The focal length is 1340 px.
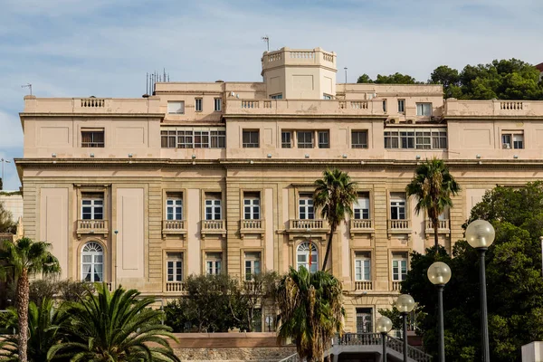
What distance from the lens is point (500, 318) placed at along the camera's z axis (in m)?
64.1

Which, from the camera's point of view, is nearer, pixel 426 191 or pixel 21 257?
pixel 21 257

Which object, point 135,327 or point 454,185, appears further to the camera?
point 454,185

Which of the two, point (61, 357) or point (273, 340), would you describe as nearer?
point (61, 357)

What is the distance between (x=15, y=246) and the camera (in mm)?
60531

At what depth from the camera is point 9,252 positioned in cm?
5997

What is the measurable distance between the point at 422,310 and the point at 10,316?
73.9ft

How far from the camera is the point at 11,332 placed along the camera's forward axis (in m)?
63.0

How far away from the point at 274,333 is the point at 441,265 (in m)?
40.4

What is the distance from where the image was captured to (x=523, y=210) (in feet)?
227

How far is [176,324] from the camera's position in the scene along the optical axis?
79.2 metres

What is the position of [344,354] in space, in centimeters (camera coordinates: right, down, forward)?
(396, 941, 7294)

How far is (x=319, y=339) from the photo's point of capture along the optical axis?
62.7 meters

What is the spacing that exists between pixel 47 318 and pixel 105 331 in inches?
114

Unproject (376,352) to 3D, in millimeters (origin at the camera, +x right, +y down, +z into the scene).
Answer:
(5622, 9224, 72250)

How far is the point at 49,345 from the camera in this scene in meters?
62.2

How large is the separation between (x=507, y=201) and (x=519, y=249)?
5094mm

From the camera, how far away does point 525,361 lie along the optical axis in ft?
134

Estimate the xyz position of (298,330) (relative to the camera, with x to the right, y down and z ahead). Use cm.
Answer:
(124, 698, 6256)

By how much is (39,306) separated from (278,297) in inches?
569

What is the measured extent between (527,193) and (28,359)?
26.8 m
